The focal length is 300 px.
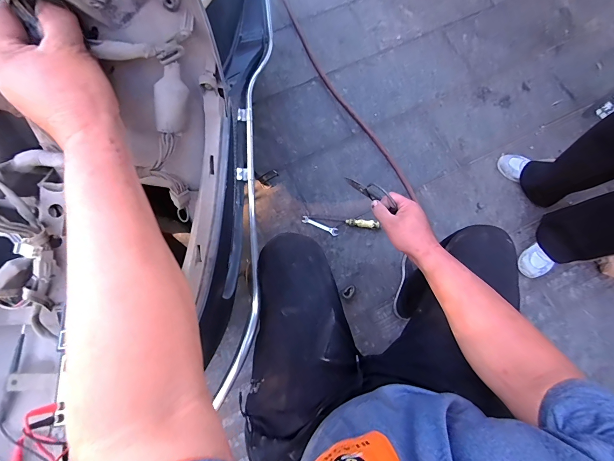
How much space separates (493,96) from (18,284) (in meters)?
1.63

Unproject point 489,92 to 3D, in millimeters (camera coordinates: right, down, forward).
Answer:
(800, -602, 1312)

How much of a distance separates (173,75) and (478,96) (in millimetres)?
1386

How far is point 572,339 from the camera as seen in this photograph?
3.438ft

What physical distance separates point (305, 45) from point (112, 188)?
1322mm

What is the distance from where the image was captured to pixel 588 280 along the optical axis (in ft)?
3.61

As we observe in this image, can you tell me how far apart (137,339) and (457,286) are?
436mm

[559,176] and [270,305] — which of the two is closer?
[270,305]

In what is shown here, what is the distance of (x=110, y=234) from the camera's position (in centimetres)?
24.0

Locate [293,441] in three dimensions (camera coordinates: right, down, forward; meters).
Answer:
(-0.021, 0.318, 0.450)

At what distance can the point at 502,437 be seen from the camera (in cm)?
27.6

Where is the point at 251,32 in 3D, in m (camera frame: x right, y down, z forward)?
(-0.163, -0.586, 0.885)

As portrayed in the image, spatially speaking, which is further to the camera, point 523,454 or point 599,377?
point 599,377

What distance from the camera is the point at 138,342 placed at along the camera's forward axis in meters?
0.22

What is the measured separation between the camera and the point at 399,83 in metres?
1.27

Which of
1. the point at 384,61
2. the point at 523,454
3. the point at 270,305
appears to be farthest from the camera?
the point at 384,61

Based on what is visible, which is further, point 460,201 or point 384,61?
point 384,61

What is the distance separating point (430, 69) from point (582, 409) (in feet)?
4.40

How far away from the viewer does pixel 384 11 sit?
4.565ft

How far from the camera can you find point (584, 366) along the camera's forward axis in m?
1.05

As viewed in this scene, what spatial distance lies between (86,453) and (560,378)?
505mm

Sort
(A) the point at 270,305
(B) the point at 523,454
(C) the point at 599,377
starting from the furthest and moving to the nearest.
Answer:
(C) the point at 599,377
(A) the point at 270,305
(B) the point at 523,454

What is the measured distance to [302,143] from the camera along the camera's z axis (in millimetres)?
1177
